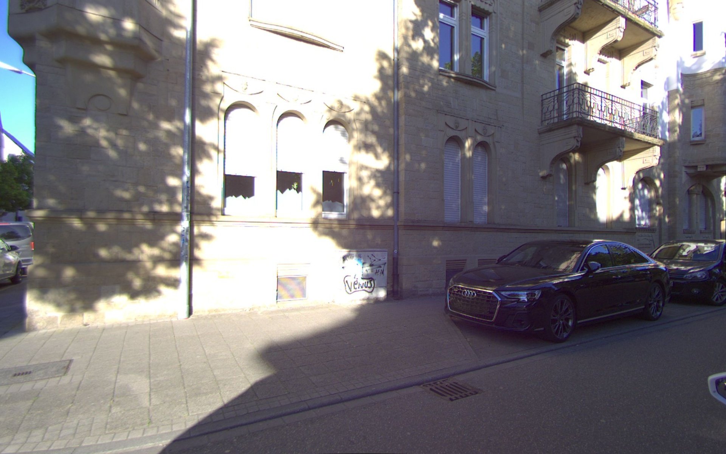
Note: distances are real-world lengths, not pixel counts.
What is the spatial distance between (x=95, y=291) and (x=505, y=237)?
366 inches

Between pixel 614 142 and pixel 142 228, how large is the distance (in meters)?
12.7

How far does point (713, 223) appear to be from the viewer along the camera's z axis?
58.3 feet

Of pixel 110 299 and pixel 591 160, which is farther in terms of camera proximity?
pixel 591 160

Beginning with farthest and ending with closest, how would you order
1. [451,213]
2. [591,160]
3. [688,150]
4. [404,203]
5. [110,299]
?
[688,150]
[591,160]
[451,213]
[404,203]
[110,299]

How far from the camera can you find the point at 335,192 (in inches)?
483

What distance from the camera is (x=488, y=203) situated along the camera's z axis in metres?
10.1

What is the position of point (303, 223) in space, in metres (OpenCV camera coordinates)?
(-1.27, -0.13, 7.52)

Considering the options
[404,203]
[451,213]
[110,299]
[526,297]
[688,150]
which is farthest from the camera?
[688,150]

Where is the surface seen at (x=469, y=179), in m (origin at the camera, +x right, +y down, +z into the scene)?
(2.69, -1.25, 9.65)

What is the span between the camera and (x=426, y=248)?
8888 mm

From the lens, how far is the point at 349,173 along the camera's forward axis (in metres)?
8.29

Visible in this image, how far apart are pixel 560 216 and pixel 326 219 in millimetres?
8120

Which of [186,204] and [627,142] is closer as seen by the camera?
[186,204]

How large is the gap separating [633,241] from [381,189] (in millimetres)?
12014

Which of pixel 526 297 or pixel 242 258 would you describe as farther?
pixel 242 258

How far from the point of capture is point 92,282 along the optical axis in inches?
229

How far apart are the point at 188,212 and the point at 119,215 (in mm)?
1019

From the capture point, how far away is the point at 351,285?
777cm

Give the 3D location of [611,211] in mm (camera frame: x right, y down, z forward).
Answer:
(8674, -630, 13136)

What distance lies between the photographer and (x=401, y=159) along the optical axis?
854 cm

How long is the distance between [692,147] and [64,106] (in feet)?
69.1

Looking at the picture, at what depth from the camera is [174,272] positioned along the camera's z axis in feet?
21.0
